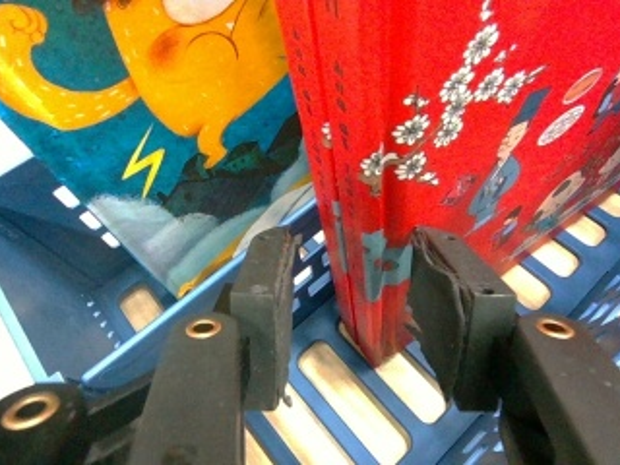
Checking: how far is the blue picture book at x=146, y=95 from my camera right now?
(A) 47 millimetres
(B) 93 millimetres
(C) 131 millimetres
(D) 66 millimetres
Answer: C
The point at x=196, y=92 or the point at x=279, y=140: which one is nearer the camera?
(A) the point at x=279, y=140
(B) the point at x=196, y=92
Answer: B
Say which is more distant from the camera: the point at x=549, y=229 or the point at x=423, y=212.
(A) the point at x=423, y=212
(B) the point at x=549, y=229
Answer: B
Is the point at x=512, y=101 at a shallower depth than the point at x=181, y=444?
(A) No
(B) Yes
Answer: A
